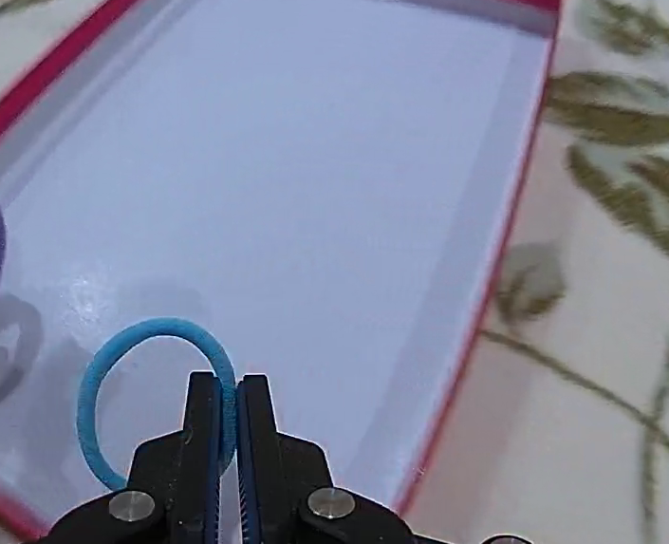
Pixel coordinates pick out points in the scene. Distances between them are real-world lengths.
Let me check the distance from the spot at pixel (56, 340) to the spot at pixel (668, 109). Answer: 26.6 cm
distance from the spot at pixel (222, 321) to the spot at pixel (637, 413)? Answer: 13.7 cm
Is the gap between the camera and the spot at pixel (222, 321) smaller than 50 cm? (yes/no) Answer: yes
